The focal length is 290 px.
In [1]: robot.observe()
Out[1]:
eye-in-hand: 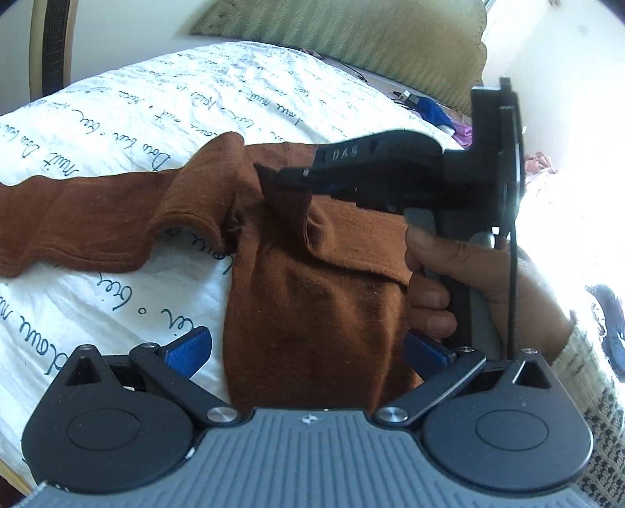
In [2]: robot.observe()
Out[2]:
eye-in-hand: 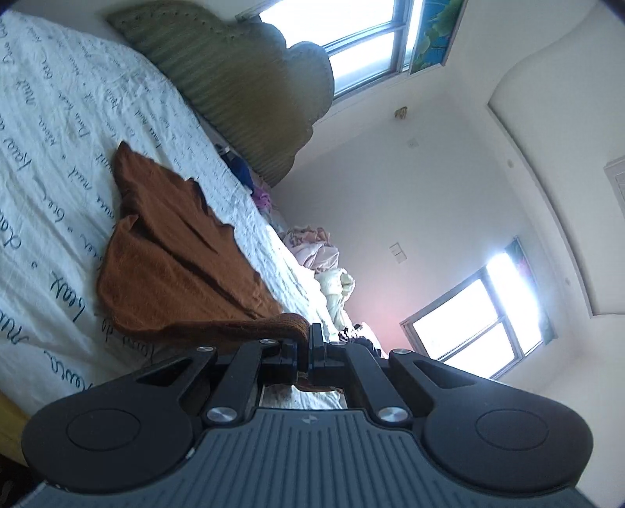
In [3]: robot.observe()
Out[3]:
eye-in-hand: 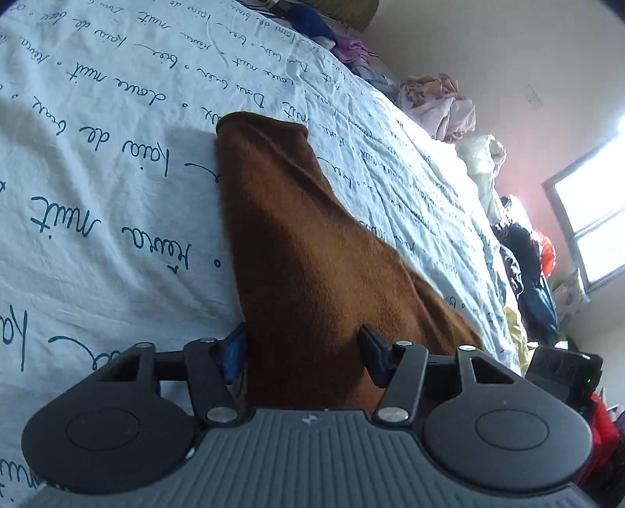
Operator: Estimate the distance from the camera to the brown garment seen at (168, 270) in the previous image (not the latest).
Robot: approximately 11.8 inches
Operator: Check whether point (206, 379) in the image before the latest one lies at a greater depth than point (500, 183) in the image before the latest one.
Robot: no
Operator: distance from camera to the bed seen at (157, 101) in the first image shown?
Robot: approximately 10.9 inches
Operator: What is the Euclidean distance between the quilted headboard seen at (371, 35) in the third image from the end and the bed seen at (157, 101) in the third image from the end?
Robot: approximately 43.8 inches
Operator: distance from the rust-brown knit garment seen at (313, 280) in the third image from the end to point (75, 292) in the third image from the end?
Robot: approximately 6.9 inches
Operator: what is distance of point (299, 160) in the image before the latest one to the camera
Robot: approximately 99.7 inches
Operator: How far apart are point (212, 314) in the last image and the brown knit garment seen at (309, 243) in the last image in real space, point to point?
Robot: approximately 2.5 inches
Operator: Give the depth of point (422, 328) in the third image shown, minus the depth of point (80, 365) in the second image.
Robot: 2.2 inches
